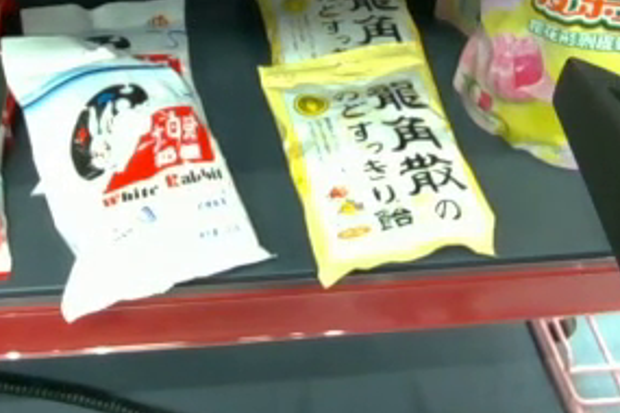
I'm about to grab the snack bags located at (125, 164). How wide is it? Use cm. Tell me briefly.
=> 11.4 cm or so.
How far does the camera sit from the snack bags located at (125, 164)? Use cm. Answer in a sentence.
=> That's 46.1 cm.
